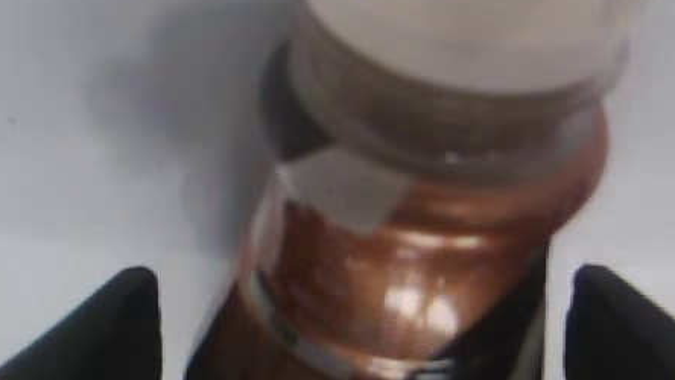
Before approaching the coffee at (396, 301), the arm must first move 0 centimetres to the right and 3 centimetres up.
